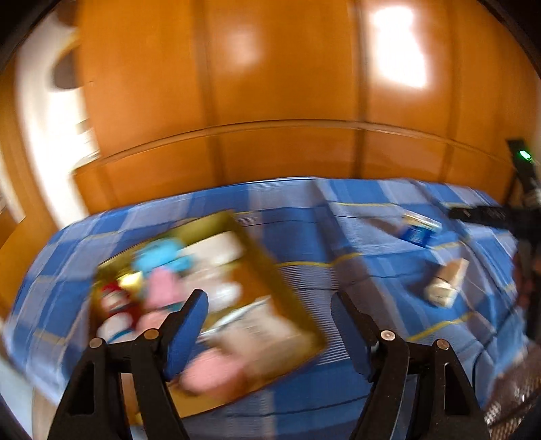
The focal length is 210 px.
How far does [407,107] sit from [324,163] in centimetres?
31.3

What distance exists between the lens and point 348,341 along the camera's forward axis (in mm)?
82

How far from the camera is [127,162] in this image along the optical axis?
471mm

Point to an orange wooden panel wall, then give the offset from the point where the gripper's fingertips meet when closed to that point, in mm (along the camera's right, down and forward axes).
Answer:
[270, 85], offset (4, -380, 256)

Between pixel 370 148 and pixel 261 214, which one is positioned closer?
pixel 261 214

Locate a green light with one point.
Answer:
(524,154)

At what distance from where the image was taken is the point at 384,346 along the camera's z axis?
0.065 meters

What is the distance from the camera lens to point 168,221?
0.430 meters

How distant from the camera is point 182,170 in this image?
0.511 metres

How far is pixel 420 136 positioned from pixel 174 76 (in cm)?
69.4

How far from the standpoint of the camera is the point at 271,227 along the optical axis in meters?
0.380

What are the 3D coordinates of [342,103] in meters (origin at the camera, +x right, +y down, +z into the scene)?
(0.180, -0.326, 0.413)

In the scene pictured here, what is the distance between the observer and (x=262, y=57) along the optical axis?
1.109 feet

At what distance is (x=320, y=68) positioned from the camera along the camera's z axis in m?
0.356

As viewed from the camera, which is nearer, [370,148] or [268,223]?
[268,223]

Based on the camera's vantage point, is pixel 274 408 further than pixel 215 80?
No

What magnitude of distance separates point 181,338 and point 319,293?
0.218m

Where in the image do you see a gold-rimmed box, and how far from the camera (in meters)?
(270, 267), 0.266 meters

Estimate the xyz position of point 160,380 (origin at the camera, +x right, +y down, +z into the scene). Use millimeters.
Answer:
(-35, 47, 48)

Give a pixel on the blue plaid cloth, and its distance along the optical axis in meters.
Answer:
(337, 244), 0.338 meters

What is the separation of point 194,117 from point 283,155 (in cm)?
24.8
